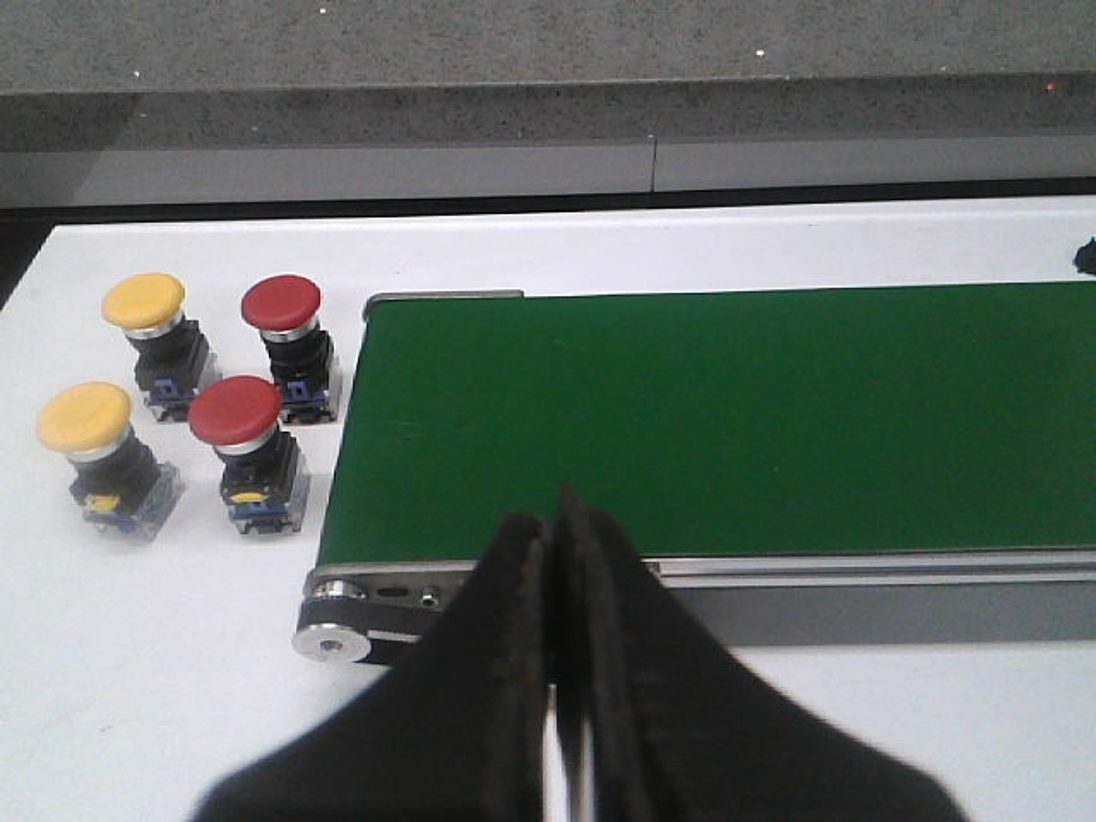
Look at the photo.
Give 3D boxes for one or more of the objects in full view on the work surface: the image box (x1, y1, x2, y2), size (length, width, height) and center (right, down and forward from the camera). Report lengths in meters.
- red-topped black cylinder: [188, 375, 310, 534], [0.037, 0.035, 0.074], [-0.133, 0.025, 0.389] m
- yellow-topped black cylinder: [38, 382, 182, 539], [0.040, 0.033, 0.074], [-0.198, 0.029, 0.387] m

